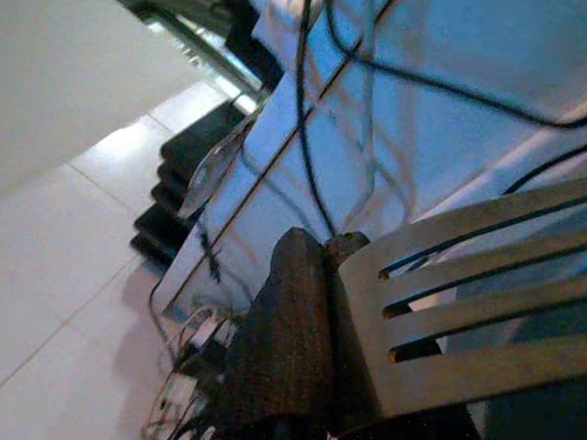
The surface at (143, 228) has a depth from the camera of 72.9 centimetres.
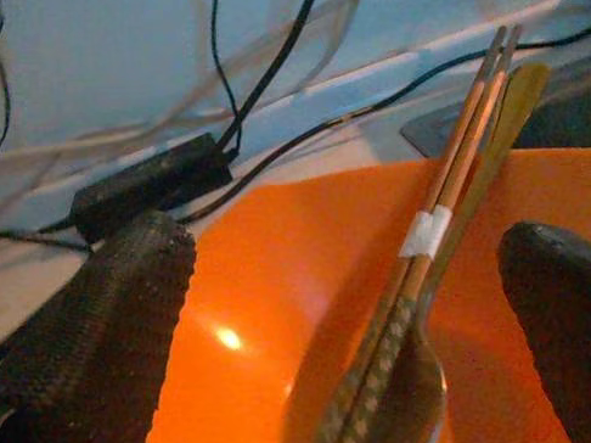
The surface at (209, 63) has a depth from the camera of 40.4 centimetres.
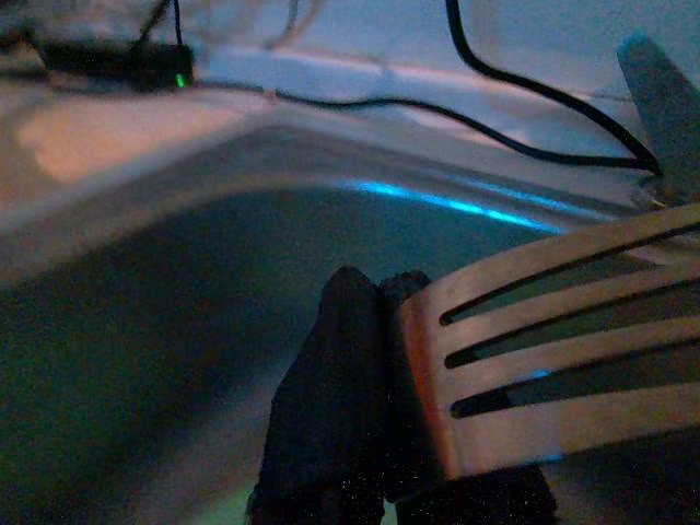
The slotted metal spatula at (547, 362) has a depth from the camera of 5.9 centimetres.
